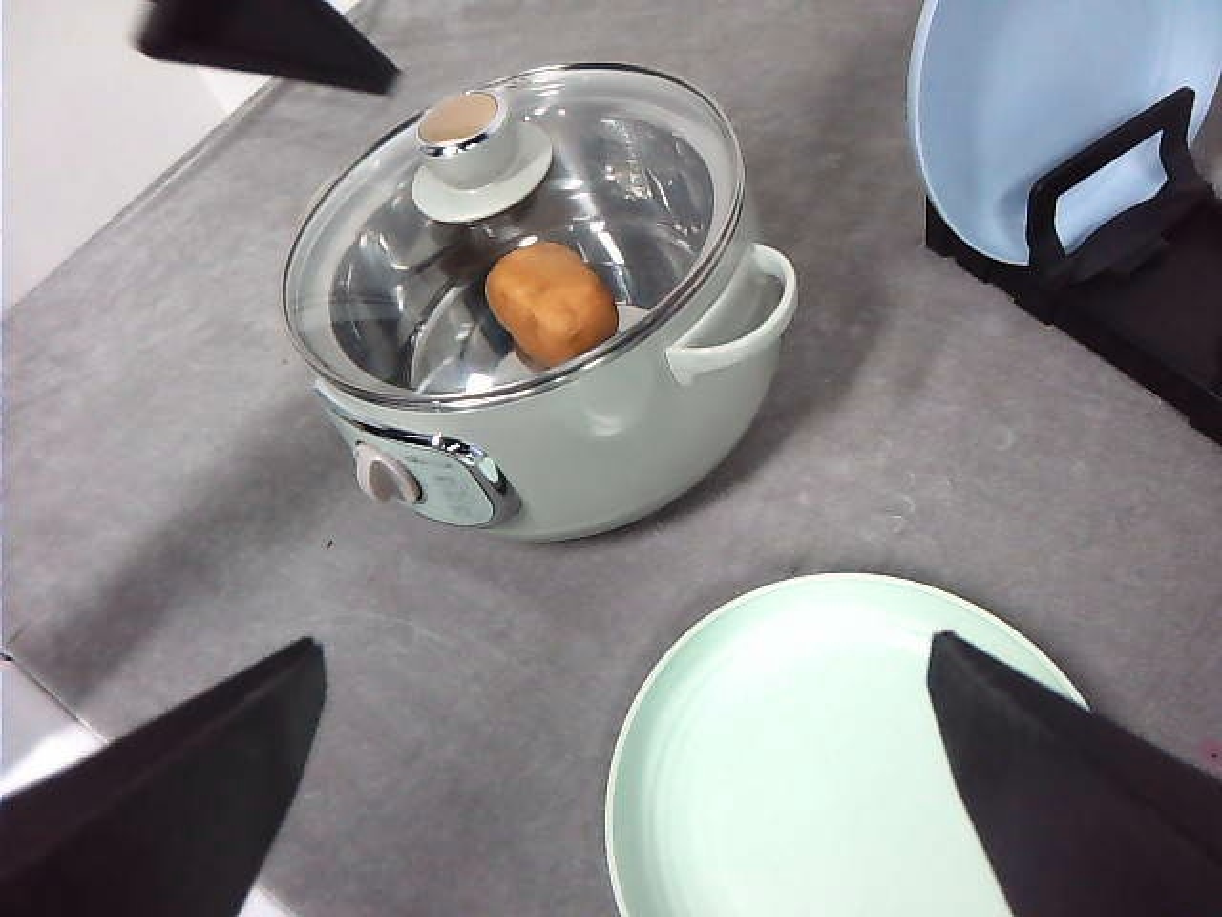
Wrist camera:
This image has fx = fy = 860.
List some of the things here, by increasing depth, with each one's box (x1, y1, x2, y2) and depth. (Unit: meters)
light green plate: [605, 573, 1085, 917], 0.375 m
orange bread roll: [485, 243, 619, 367], 0.448 m
light blue plate: [907, 0, 1222, 264], 0.453 m
black dish rack: [926, 88, 1222, 445], 0.464 m
white electric cooking pot: [284, 65, 796, 541], 0.492 m
glass pot lid: [284, 65, 743, 407], 0.492 m

